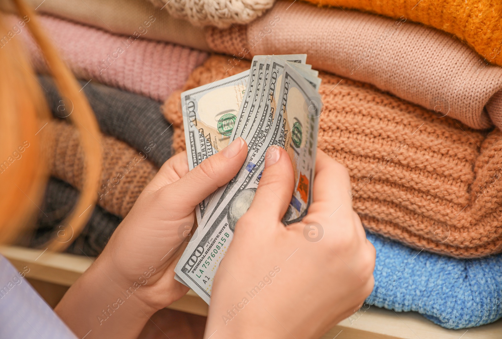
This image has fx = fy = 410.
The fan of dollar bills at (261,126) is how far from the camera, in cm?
25.1cm
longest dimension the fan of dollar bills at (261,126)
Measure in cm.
15.5cm
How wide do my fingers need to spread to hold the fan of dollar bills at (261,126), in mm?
86mm
